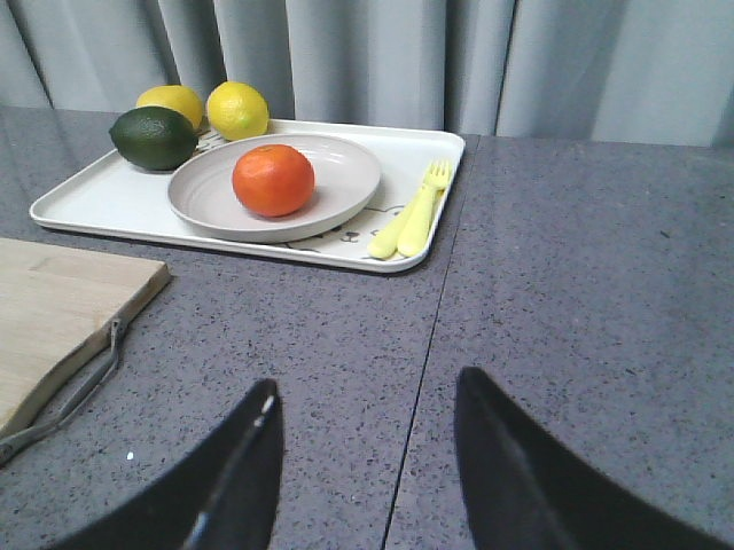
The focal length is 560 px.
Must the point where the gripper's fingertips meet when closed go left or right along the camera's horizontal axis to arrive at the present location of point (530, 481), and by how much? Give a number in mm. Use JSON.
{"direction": "right", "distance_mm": 19}

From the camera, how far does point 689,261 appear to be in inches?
17.33

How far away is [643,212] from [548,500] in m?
0.50

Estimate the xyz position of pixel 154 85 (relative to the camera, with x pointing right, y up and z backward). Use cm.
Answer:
(-27.2, 23.0, -74.0)

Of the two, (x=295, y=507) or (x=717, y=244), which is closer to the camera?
(x=295, y=507)

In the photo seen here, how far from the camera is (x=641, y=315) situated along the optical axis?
1.288ft

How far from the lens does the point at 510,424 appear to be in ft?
0.29

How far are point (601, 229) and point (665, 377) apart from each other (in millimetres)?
171

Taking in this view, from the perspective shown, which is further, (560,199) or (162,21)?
(162,21)

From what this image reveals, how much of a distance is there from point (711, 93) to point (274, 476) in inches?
25.76

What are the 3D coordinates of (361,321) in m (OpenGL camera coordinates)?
(-0.001, -0.042, -0.398)

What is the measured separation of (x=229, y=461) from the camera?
81 millimetres

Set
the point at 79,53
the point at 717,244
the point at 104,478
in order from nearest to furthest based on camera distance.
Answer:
the point at 104,478 < the point at 717,244 < the point at 79,53

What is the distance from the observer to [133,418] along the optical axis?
13.19 inches

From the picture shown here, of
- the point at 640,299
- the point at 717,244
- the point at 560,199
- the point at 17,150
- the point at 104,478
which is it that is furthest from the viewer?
the point at 17,150

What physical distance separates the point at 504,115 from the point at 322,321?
1.250ft

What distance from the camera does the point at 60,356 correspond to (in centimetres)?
35.8

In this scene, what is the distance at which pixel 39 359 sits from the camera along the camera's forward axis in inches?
14.12

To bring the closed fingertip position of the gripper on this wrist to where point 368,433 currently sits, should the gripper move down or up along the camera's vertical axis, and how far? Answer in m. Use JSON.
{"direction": "down", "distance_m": 0.065}

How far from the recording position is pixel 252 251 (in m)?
0.46

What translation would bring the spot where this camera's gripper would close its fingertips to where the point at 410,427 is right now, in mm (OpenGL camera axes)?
(24, -63, -208)

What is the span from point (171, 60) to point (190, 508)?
765 mm

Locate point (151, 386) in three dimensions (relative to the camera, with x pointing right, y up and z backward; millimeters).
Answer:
(-133, -78, -356)

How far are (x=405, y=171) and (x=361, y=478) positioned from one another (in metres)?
0.36

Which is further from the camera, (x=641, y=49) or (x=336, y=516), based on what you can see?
(x=641, y=49)

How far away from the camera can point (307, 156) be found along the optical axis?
616mm

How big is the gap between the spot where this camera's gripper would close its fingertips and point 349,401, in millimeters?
229
